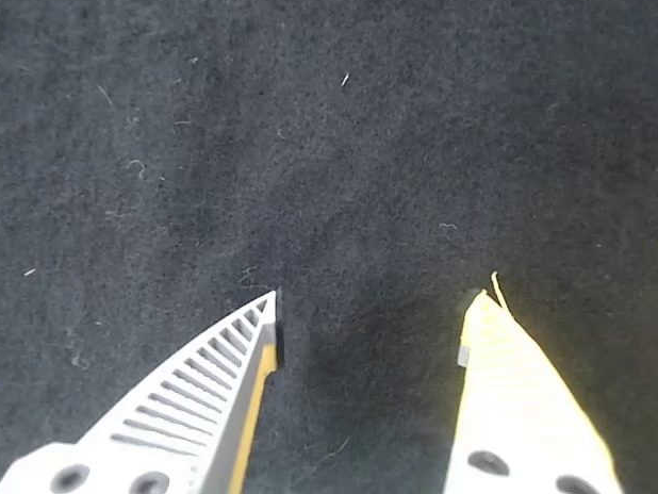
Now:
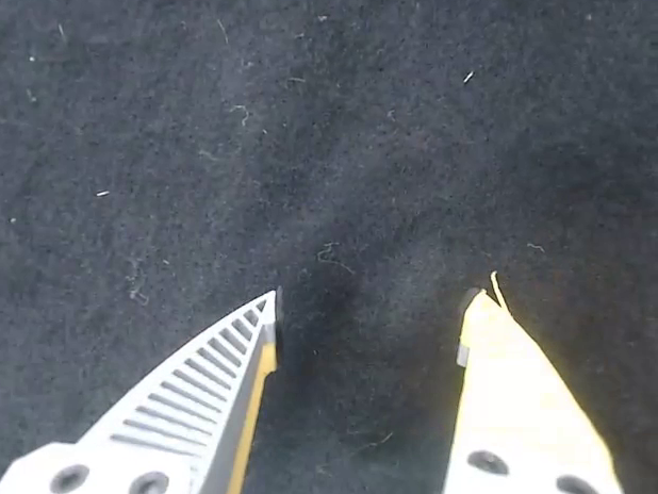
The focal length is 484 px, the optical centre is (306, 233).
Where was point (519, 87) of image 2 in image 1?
[395, 78]
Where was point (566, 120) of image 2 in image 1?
[448, 97]
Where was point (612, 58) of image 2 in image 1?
[480, 25]
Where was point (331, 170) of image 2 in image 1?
[235, 200]
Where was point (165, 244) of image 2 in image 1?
[94, 306]
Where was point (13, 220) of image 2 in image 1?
out of view
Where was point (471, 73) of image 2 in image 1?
[347, 76]
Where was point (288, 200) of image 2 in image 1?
[198, 238]
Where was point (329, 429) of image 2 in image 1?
[287, 450]
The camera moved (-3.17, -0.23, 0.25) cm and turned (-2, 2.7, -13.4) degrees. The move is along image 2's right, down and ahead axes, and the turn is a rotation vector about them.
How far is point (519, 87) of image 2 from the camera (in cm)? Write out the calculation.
In image 1: (395, 78)
Lens distortion: small
With the camera's turn undone = (395, 78) rotated by (2, -2.7, 13.4) degrees = (408, 83)
Shift in x = 408 - 519 = -111 px
Pixels from centre = 408 - 306 = 102 px
Depth = (focal length · move right - pixels from centre · move ahead) / shift = (484 · (-3.17) - 102 · 0.25) / (-111) = (-1534.28 - 25.5) / (-111) = -1559.78 / (-111) = 14.1 cm
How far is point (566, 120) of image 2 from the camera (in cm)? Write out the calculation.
In image 1: (448, 97)
Lens distortion: small
With the camera's turn undone = (448, 97) rotated by (2, -2.7, 13.4) degrees = (454, 115)
Shift in x = 454 - 566 = -112 px
Pixels from centre = 454 - 306 = 148 px
Depth = (focal length · move right - pixels from centre · move ahead) / shift = (484 · (-3.17) - 148 · 0.25) / (-112) = (-1534.28 - 37) / (-112) = -1571.28 / (-112) = 14.0 cm
